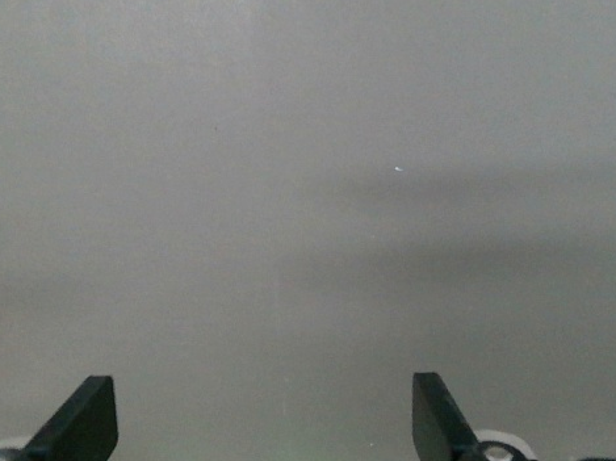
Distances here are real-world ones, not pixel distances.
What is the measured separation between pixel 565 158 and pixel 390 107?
7.52 inches

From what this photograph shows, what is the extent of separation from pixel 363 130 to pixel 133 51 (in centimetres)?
24.4

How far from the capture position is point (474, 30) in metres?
0.49

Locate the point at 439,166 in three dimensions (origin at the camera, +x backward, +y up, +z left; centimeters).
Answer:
(-53.3, 6.8, -13.7)

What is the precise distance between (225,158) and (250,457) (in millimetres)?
383

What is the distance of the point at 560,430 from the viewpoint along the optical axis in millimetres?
633

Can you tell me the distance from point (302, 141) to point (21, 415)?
493 millimetres

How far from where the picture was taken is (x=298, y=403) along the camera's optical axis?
2.049ft

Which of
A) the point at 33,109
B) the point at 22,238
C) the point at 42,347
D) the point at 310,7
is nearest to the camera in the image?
the point at 310,7

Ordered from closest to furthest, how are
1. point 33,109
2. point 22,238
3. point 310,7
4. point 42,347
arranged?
point 310,7, point 33,109, point 22,238, point 42,347

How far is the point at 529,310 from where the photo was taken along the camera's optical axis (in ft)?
1.92

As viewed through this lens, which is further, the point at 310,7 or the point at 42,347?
the point at 42,347

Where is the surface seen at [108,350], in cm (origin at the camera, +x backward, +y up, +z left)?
(-60.4, -14.2, 23.8)

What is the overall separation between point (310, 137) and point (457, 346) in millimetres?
297

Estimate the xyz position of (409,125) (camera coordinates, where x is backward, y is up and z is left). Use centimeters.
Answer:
(-52.0, 10.8, -10.3)

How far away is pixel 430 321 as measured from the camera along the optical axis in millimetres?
588

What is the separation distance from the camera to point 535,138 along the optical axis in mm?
524

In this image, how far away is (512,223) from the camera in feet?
1.81

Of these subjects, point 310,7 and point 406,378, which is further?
point 406,378

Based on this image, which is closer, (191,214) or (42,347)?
(191,214)

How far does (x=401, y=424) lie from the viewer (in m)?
0.63

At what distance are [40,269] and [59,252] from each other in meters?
0.03

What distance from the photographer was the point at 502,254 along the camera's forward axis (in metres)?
0.56
